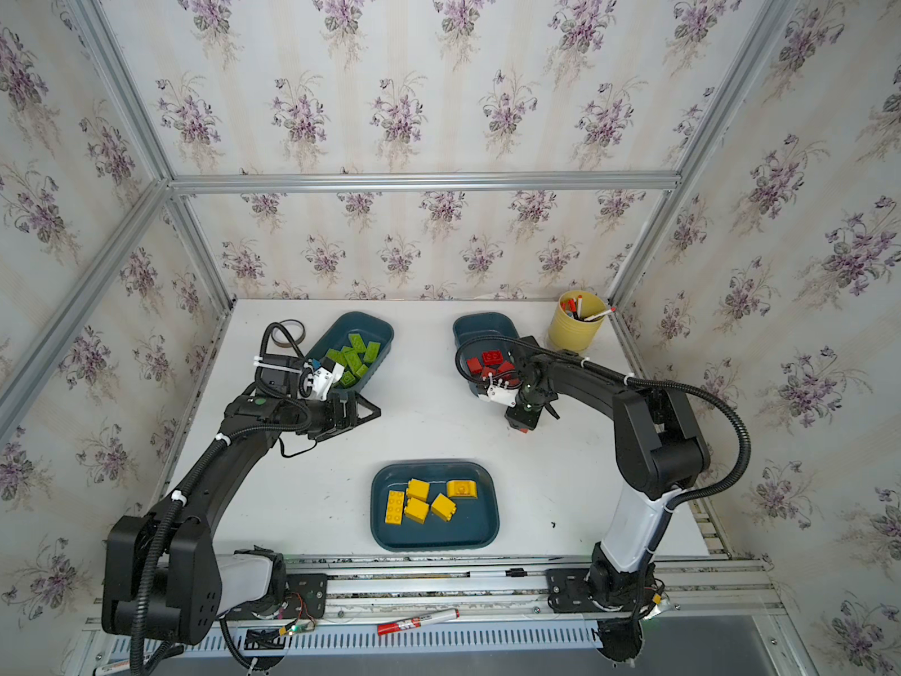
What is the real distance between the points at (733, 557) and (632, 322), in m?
0.638
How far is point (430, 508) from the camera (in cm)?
82.9
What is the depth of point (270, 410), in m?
0.589
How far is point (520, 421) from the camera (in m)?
0.866
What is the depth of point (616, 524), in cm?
62.9
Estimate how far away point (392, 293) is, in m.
1.259
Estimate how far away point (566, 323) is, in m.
1.012
